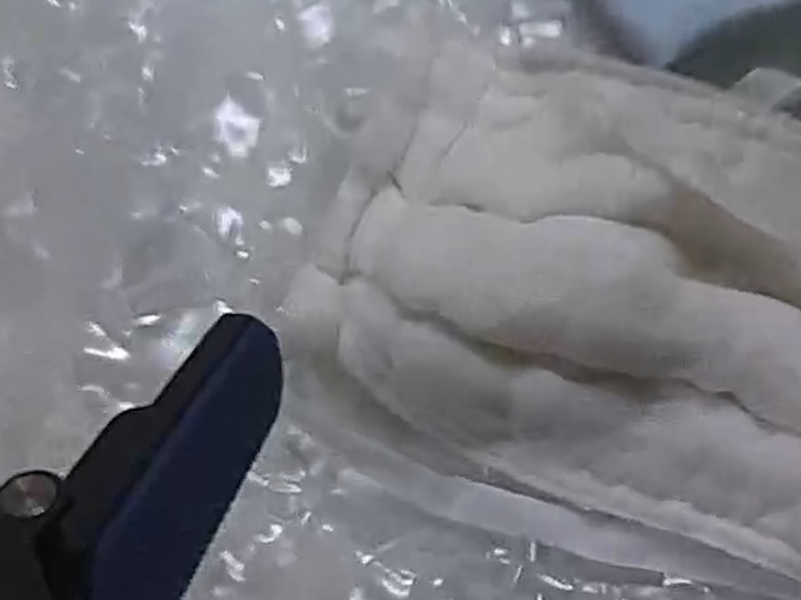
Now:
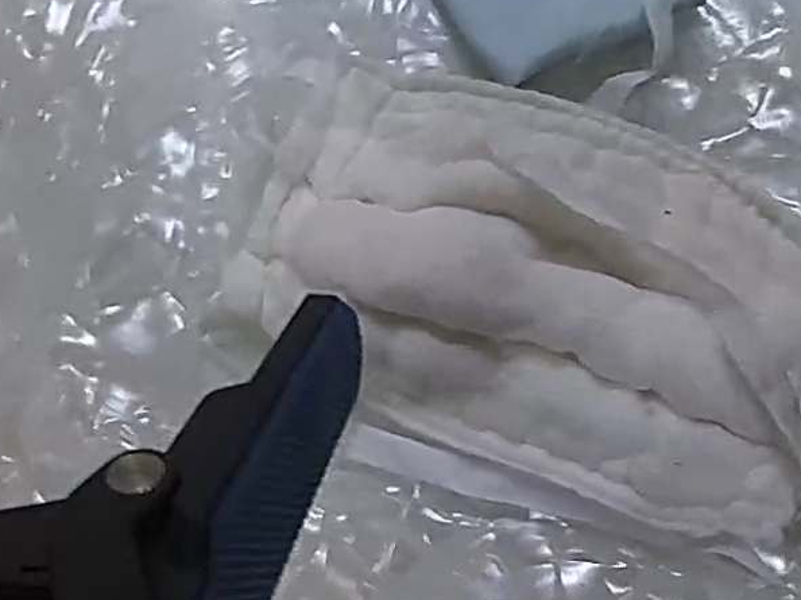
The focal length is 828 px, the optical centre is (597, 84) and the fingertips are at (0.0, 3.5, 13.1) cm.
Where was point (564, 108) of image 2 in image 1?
[705, 94]
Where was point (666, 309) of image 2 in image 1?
out of view
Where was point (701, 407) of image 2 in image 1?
out of view
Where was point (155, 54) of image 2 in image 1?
[212, 7]
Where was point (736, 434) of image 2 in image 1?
out of view
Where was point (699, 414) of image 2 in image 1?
out of view
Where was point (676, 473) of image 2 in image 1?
out of view
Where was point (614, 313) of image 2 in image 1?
[781, 343]
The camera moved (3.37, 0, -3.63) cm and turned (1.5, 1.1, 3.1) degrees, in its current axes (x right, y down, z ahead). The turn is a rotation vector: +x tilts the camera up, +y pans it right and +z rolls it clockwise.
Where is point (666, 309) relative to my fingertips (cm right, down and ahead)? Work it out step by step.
Match in image 1: out of view, so can't triangulate
Depth ≈ 19.8 cm
Right of the camera = (x - centre x) × depth / focal length = (666 - 597) × 19.8 / 828 = 1.7 cm
Down from the camera = (y - centre y) × depth / focal length = (309 - 84) × 19.8 / 828 = 5.4 cm
From the fingertips = (right, down, depth) - fingertips = (1.7, 5.4, 19.8) - (0.0, 3.5, 13.1) = (1.7, 1.9, 6.7) cm
If I closed now, would that point be between the fingertips? no
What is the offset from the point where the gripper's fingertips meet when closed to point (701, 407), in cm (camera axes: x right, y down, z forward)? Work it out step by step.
Match in image 1: out of view, so can't triangulate
Depth ≈ 18.9 cm
Right of the camera ≈ 2.5 cm
Down from the camera ≈ 7.8 cm
From the fingertips = (right, down, depth) - fingertips = (2.5, 7.8, 18.9) - (0.0, 3.5, 13.1) = (2.5, 4.3, 5.8) cm
If I closed now, would that point be between the fingertips? no
